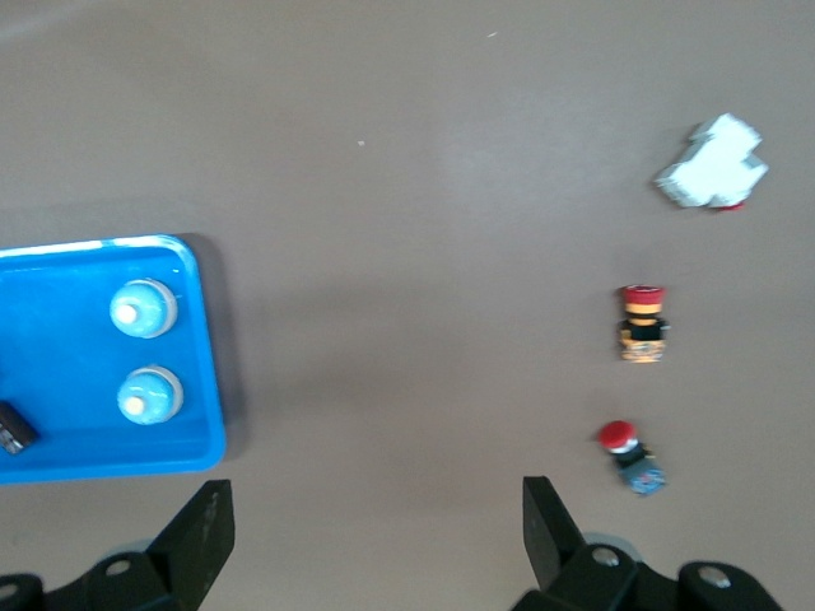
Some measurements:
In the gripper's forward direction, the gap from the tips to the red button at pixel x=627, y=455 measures 34.5 cm.
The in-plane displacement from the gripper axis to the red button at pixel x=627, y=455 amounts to 24.6 cm right and 14.0 cm down.
